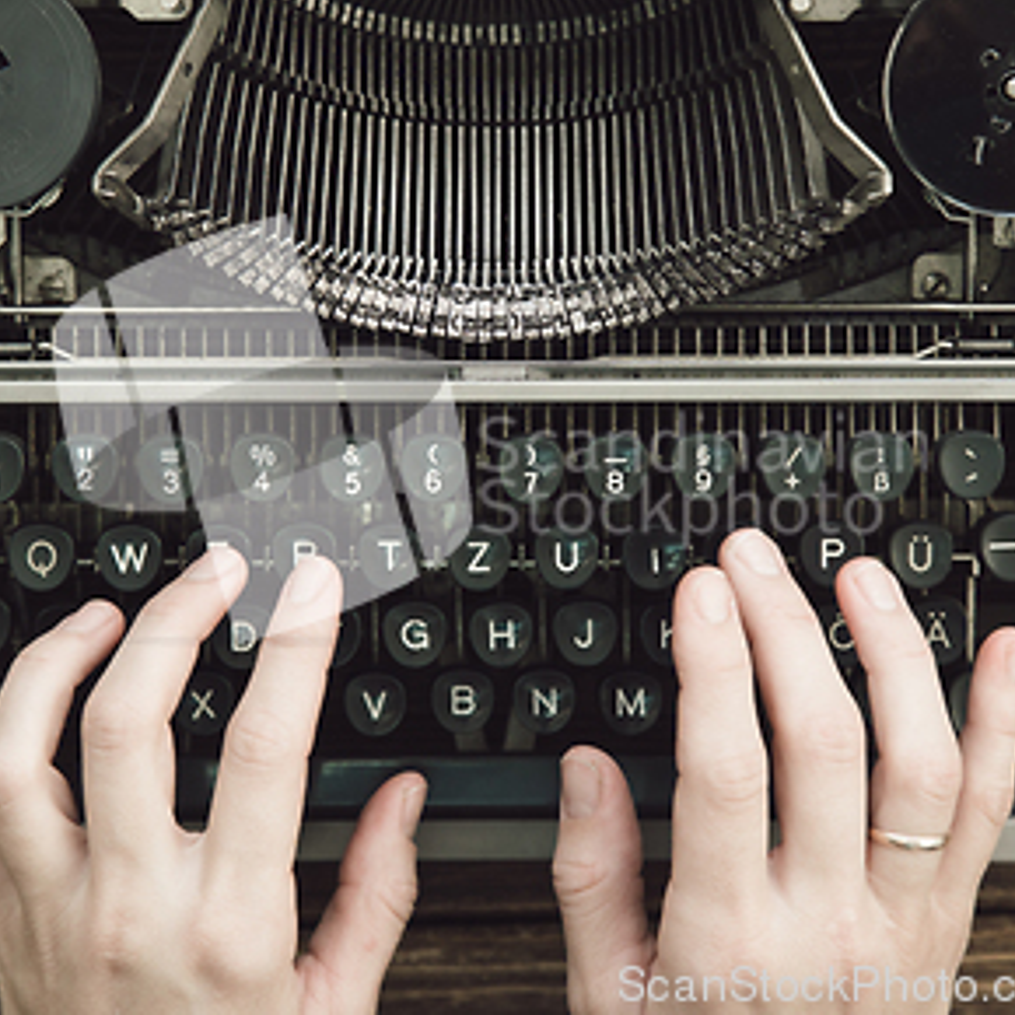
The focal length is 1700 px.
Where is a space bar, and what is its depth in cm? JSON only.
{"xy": [446, 785], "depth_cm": 39.1}
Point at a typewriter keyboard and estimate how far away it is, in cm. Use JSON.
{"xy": [491, 551], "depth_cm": 36.7}
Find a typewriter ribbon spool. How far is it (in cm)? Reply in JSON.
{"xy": [1013, 85], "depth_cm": 33.9}
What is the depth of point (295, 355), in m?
0.373
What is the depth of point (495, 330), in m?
0.365
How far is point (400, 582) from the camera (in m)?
0.377
